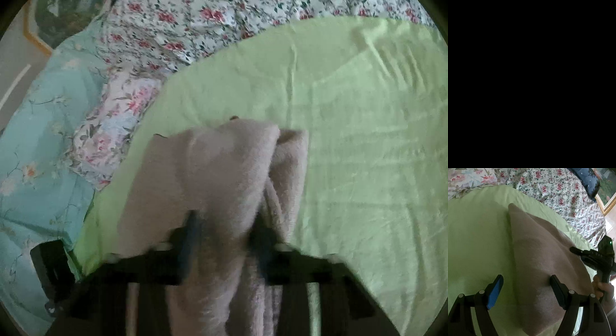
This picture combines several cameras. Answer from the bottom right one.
The fuzzy beige-pink garment at (x=541, y=250) from the light green sheet at (x=463, y=240), distance?
a. 0.094 m
b. 0.172 m
b
Say the depth of the fuzzy beige-pink garment at (x=541, y=250).
a. 0.227 m
b. 0.142 m
b
How much depth separates the surface at (x=499, y=217) from the surface at (x=583, y=219)?
a. 0.358 m
b. 0.248 m
c. 0.172 m
d. 0.119 m
a
How far from the camera would you say the light green sheet at (x=463, y=240) is?
a. 0.131 m
b. 0.065 m
a
From this vantage point, how far off is the surface at (x=469, y=244)?
a. 0.279 m
b. 0.136 m
c. 0.095 m
d. 0.195 m
b
Tell me the distance from the camera to the surface at (x=520, y=189).
a. 0.396 m
b. 0.827 m
a
Report the depth value at the surface at (x=568, y=226).
a. 0.572 m
b. 1.100 m
c. 0.297 m
a
Who's farther from the camera here, the surface at (x=536, y=204) or the surface at (x=478, y=296)?
a. the surface at (x=536, y=204)
b. the surface at (x=478, y=296)
a
